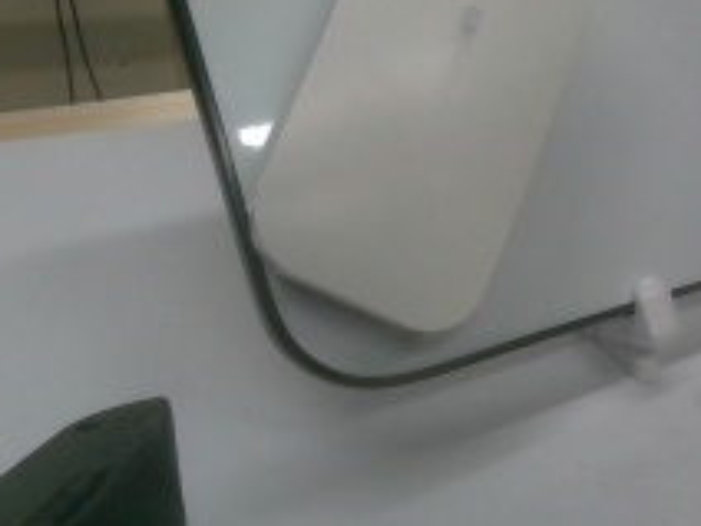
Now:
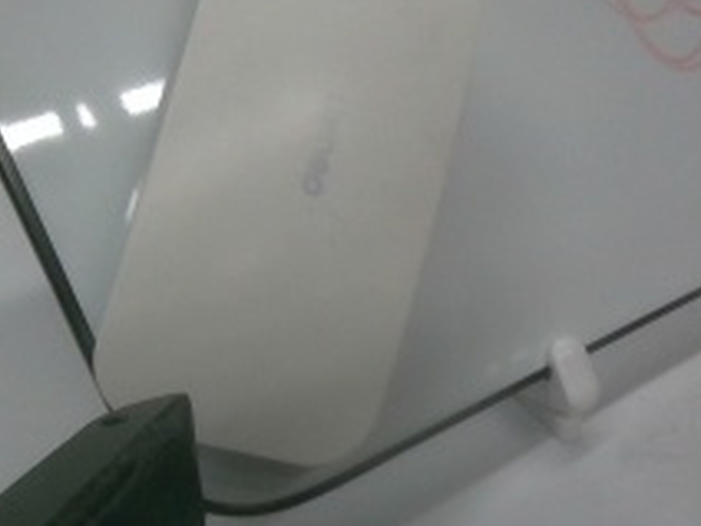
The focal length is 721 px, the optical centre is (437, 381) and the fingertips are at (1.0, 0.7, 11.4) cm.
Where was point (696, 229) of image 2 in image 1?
out of view
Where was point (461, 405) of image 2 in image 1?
[550, 323]
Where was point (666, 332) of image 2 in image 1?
out of view
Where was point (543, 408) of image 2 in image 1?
[624, 349]
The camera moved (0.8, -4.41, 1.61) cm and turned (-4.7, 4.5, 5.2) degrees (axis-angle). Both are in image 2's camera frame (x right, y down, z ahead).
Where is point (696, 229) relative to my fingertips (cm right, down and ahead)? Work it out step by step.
Match in image 1: out of view, so can't triangulate
Depth: about 24.2 cm
Right of the camera = (x - centre x) * depth / focal length = (696 - 437) * 24.2 / 721 = 8.7 cm
Down from the camera = (y - centre y) * depth / focal length = (229 - 381) * 24.2 / 721 = -5.1 cm
Offset = (right, down, depth) - fingertips = (8.7, -5.1, 24.2) - (1.0, 0.7, 11.4) = (7.7, -5.8, 12.8) cm
Is that point where the fingertips would close? no
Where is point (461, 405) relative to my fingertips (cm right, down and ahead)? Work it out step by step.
Match in image 1: (550, 323)
Lens distortion: small
With the camera's turn undone = (550, 323) rotated by (4.7, -4.5, -5.2) degrees = (485, 256)
Parallax in y = 256 - 405 = -149 px
Pixels from centre = 256 - 381 = -125 px
Depth = (focal length * move down - pixels from centre * move ahead) / parallax = (721 * (-4.41) - (-125) * 1.61) / (-149) = (-3179.61 - (-201.25)) / (-149) = -2978.36 / (-149) = 20.0 cm
Right of the camera = (x - centre x) * depth / focal length = (461 - 437) * 20.0 / 721 = 0.7 cm
Down from the camera = (y - centre y) * depth / focal length = (405 - 381) * 20.0 / 721 = 0.7 cm
Offset = (right, down, depth) - fingertips = (0.7, 0.7, 20.0) - (1.0, 0.7, 11.4) = (-0.3, 0.0, 8.6) cm
Is that point where the fingertips would close? no
